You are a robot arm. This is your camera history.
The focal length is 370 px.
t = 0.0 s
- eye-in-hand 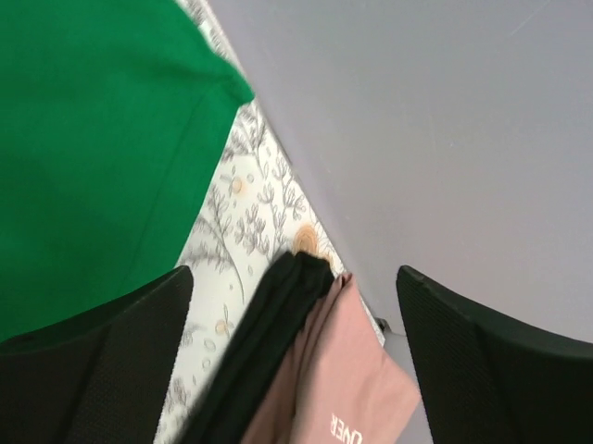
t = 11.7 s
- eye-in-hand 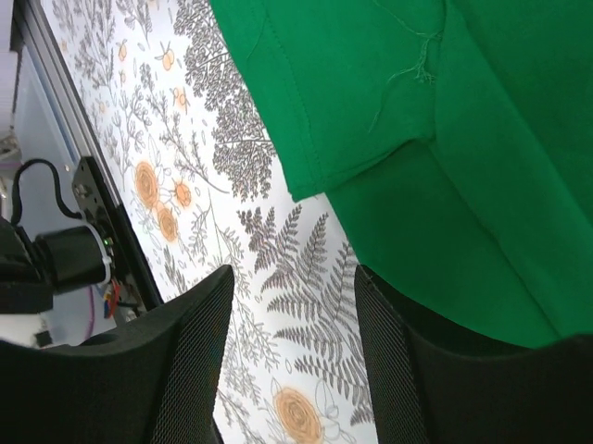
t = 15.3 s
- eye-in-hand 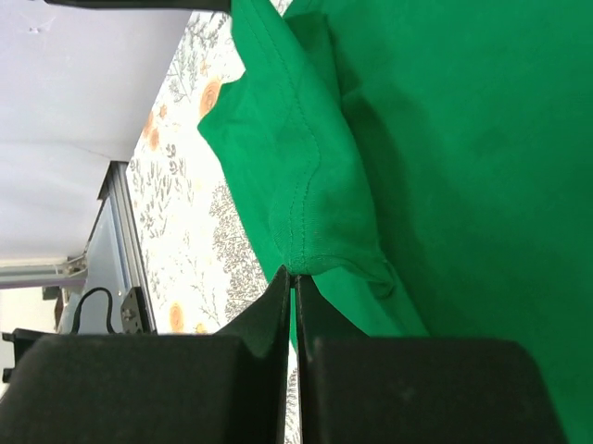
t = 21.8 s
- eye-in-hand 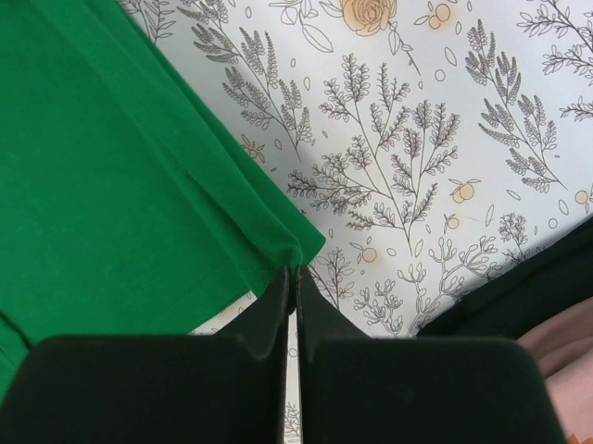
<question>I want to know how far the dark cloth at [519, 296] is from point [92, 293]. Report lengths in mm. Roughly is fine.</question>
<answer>approximately 261 mm</answer>
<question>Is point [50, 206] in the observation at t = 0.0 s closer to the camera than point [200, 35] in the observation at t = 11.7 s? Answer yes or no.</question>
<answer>yes</answer>
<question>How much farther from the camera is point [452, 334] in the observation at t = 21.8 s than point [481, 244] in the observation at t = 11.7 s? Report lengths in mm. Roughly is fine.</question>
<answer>90 mm</answer>
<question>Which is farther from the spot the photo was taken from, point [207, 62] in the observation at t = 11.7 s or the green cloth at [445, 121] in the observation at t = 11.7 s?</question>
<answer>point [207, 62] in the observation at t = 11.7 s</answer>
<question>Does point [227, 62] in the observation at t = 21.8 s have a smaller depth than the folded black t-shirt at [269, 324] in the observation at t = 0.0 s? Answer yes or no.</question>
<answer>yes</answer>
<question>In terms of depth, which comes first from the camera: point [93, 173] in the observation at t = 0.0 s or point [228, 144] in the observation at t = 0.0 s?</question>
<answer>point [93, 173] in the observation at t = 0.0 s</answer>
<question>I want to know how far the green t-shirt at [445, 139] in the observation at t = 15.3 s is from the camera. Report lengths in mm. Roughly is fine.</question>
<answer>approximately 166 mm</answer>
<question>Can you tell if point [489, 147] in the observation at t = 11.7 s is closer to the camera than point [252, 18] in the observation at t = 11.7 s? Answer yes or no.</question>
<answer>yes</answer>
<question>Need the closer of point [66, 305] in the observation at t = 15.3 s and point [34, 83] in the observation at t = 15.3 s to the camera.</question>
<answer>point [34, 83] in the observation at t = 15.3 s</answer>
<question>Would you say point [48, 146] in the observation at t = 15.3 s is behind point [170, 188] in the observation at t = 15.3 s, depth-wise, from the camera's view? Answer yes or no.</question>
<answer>yes</answer>
